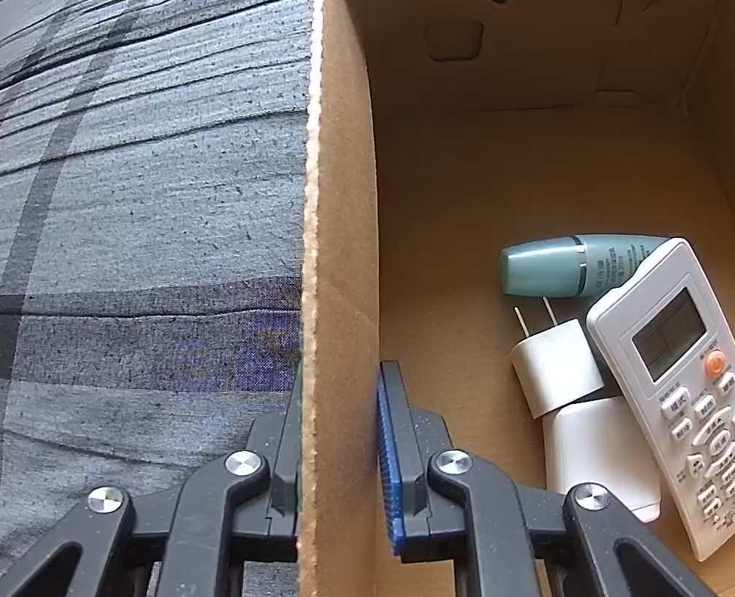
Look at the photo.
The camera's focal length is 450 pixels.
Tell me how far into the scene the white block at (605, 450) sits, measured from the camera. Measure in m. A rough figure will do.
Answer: Depth: 0.14 meters.
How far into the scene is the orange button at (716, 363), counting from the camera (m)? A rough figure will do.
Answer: About 0.12 meters.
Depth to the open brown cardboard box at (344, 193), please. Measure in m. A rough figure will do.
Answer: Estimated at 0.11 meters.
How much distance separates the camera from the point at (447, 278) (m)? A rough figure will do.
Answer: About 0.20 meters from the camera.
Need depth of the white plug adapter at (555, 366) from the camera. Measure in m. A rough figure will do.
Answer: About 0.15 meters.
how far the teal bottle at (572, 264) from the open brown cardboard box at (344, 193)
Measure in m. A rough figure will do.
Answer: Roughly 0.11 meters.
